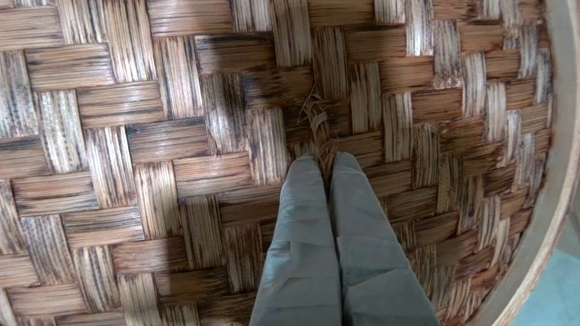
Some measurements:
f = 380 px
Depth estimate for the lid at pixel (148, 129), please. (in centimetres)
12.6 cm
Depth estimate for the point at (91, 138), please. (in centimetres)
12.3 cm
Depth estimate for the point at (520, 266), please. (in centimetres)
18.7 cm
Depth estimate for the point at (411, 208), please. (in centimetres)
15.7 cm
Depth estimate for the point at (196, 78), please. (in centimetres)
12.6 cm
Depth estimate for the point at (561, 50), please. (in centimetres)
16.8 cm
